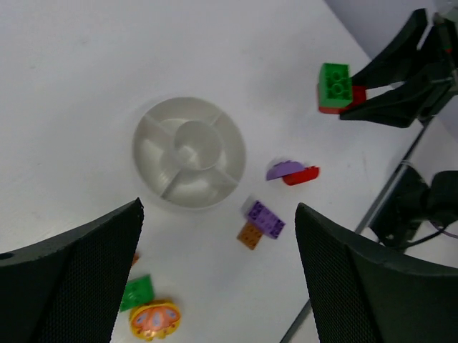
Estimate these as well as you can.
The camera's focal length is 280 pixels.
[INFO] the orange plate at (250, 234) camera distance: 44.8 cm.
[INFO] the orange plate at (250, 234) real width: 3.5 cm.
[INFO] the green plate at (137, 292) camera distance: 36.2 cm.
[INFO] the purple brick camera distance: 44.3 cm.
